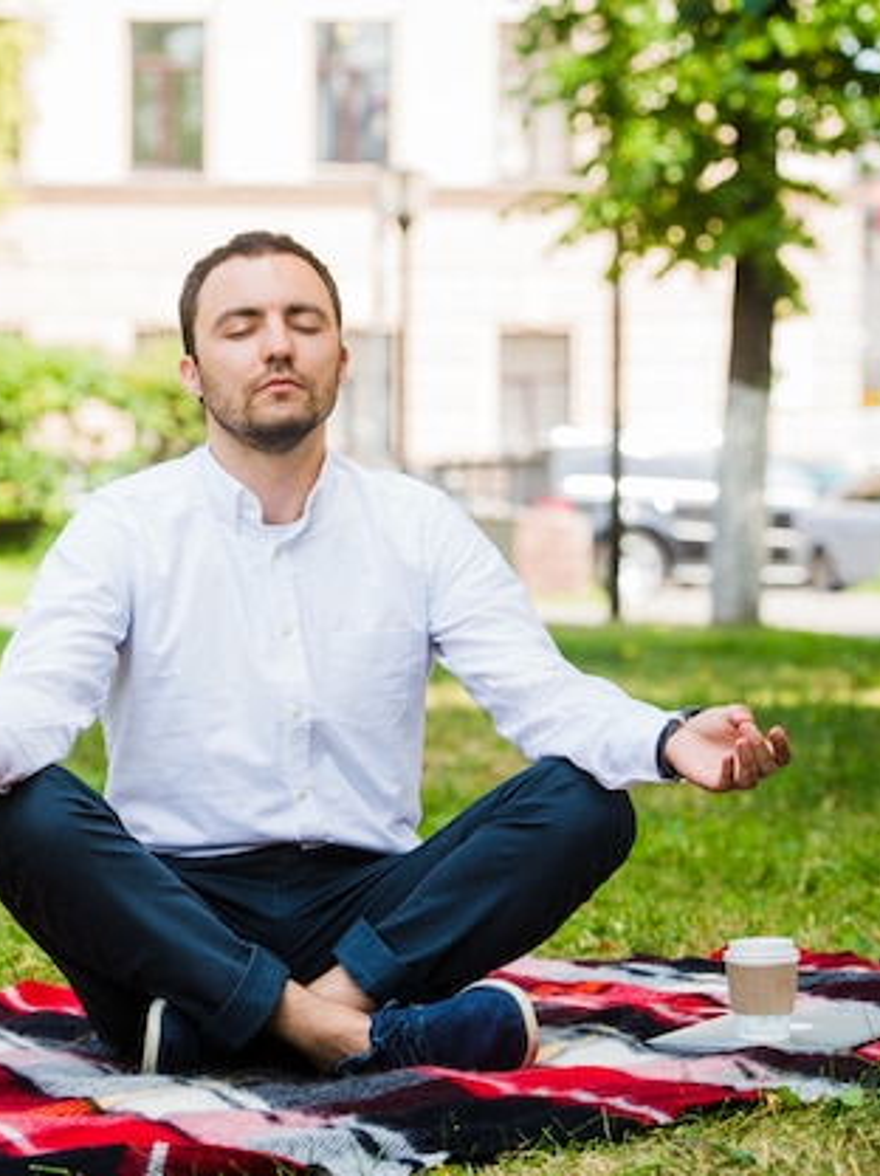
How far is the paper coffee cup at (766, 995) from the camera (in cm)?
444.9
